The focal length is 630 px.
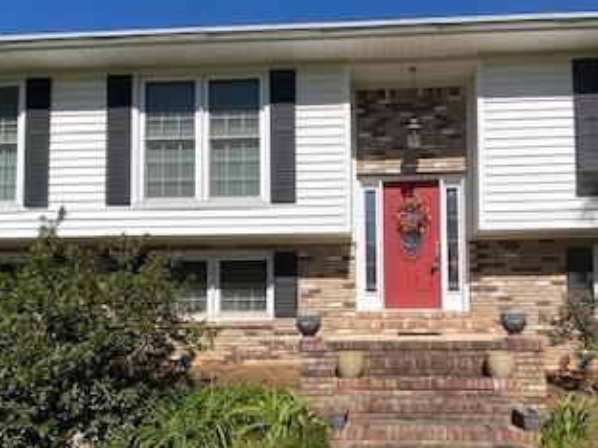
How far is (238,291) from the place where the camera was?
10010mm

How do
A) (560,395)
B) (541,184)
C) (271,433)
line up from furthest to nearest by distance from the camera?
(541,184), (560,395), (271,433)

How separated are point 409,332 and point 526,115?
3625mm

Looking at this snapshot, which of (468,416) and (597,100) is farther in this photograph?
(597,100)

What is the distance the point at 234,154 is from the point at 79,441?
546cm

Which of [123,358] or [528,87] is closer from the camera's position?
[123,358]

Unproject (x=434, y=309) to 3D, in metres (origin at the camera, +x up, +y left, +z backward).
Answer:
(-1.33, -2.10, -9.54)

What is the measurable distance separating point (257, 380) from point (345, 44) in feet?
15.9

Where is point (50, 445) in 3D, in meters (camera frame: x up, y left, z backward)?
(-1.82, 2.01, -5.20)

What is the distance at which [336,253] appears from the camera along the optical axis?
32.1 feet

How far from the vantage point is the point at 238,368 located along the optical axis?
889 cm

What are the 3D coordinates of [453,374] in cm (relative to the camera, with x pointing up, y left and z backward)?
(-155, -160, -628)

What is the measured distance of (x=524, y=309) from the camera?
9.23m

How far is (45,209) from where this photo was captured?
9965mm

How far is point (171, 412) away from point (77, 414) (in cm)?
76

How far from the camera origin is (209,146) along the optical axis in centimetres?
986

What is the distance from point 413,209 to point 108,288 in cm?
552

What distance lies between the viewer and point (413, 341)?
657cm

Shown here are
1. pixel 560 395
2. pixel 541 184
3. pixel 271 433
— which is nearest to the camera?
pixel 271 433

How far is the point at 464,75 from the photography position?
1000cm

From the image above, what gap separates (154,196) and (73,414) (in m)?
5.03

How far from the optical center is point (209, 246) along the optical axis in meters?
10.1

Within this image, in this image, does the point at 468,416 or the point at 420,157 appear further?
the point at 420,157
